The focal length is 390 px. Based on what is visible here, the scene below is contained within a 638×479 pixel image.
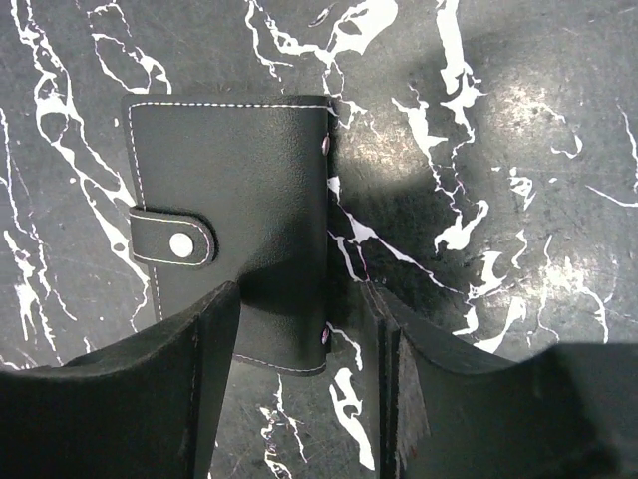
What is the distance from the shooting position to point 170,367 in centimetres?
6.8

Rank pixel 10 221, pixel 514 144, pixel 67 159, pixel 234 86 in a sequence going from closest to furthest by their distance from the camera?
pixel 514 144 → pixel 234 86 → pixel 67 159 → pixel 10 221

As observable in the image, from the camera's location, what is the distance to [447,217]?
0.452ft

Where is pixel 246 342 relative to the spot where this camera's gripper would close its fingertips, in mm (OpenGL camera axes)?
(-21, -23, -8)

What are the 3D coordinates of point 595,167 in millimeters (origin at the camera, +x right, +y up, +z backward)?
(86, 24, -121)

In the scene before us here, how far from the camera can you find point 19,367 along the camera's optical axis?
0.758 feet

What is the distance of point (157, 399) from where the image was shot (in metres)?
0.061

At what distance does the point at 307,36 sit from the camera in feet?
0.441

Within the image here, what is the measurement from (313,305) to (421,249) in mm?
45

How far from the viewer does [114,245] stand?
185 millimetres

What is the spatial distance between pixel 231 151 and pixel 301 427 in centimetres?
12.9

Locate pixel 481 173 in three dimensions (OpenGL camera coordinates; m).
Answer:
(0.054, 0.023, -0.131)

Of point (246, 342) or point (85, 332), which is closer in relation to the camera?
point (246, 342)

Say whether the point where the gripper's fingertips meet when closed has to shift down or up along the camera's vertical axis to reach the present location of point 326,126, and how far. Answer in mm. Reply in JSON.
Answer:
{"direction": "up", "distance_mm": 56}

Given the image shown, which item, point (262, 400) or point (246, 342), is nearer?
point (246, 342)

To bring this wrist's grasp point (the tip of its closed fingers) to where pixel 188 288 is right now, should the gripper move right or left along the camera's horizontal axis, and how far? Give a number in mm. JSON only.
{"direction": "left", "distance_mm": 45}

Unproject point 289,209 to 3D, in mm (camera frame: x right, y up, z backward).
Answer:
(-10, 12, -136)

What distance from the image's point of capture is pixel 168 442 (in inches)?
2.61

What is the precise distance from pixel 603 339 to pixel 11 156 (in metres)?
0.264

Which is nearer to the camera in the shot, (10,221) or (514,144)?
(514,144)

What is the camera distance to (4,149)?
18.8 cm

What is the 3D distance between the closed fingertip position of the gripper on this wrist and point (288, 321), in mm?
13

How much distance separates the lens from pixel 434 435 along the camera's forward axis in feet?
0.207

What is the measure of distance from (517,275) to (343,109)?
3.32 inches

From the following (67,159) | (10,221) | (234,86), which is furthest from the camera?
(10,221)

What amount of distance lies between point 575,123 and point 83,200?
0.658 feet

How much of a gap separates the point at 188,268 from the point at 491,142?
4.63 inches
